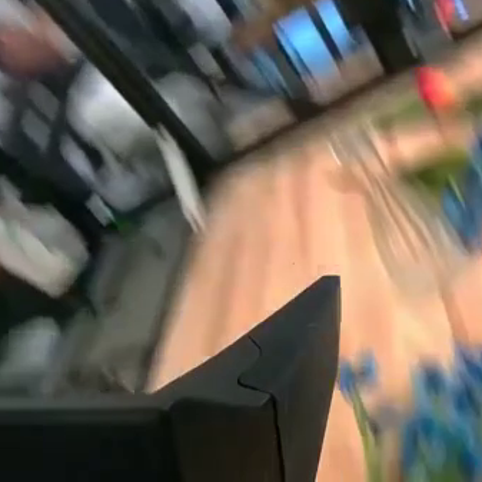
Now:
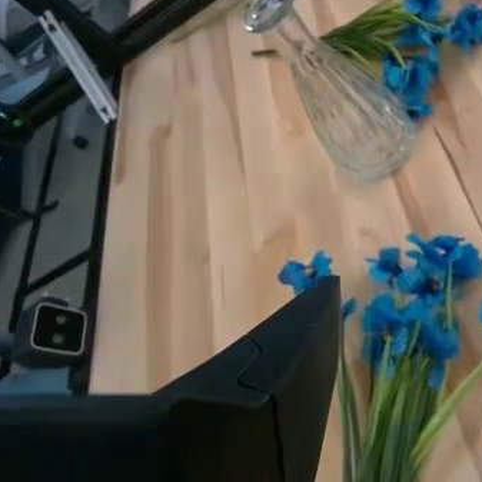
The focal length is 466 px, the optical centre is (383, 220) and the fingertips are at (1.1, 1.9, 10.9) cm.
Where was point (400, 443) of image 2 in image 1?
out of view
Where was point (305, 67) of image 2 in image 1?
[376, 194]
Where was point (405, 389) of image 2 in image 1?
out of view
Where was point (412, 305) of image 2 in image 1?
[449, 409]
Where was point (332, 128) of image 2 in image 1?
[393, 244]
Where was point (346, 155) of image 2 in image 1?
[402, 270]
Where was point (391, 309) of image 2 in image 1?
[429, 416]
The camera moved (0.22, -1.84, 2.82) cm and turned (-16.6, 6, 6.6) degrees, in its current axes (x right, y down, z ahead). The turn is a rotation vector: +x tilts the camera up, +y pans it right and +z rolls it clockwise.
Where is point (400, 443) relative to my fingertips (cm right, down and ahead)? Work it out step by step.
Same point in image 1: out of view, so can't triangulate
Depth by eye ≈ 24.5 cm
Right of the camera = (x − centre x) × depth ÷ focal length = (400 − 383) × 24.5 ÷ 466 = 0.9 cm
Down from the camera = (y − centre y) × depth ÷ focal length = (443 − 220) × 24.5 ÷ 466 = 11.7 cm
Offset = (right, down, depth) − fingertips = (0.9, 11.7, 24.5) − (1.1, 1.9, 10.9) = (-0.2, 9.8, 13.6) cm
Is that point where the fingertips would close? no
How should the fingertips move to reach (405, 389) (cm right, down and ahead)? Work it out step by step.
Same point in image 1: out of view, so can't triangulate
Depth by eye ≈ 25.2 cm
Right of the camera = (x − centre x) × depth ÷ focal length = (405 − 383) × 25.2 ÷ 466 = 1.2 cm
Down from the camera = (y − centre y) × depth ÷ focal length = (389 − 220) × 25.2 ÷ 466 = 9.1 cm
Offset = (right, down, depth) − fingertips = (1.2, 9.1, 25.2) − (1.1, 1.9, 10.9) = (0.1, 7.2, 14.3) cm
Is that point where the fingertips would close? no
